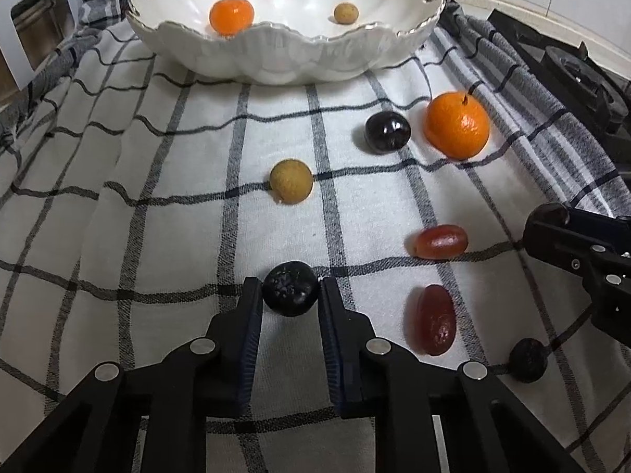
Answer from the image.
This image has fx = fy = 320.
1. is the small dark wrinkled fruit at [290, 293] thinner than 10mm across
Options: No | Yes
No
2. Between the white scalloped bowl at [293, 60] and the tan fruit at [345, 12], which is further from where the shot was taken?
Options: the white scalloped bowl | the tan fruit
the tan fruit
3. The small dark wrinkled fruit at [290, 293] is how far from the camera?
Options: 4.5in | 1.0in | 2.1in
4.5in
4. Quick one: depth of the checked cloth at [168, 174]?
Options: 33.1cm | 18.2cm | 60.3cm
18.2cm
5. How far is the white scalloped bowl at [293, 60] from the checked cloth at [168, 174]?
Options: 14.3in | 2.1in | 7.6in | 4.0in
4.0in
